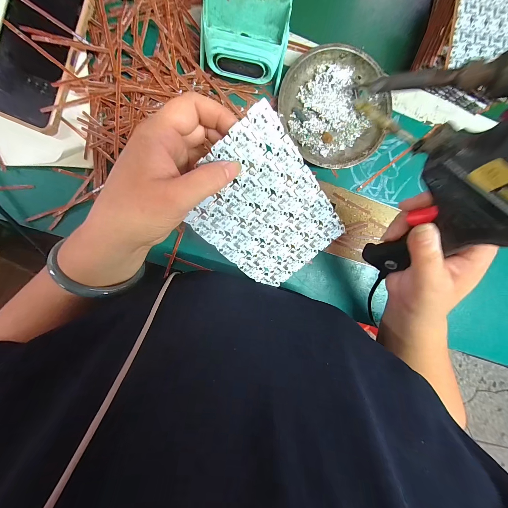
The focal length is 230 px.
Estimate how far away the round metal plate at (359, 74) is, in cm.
29.6
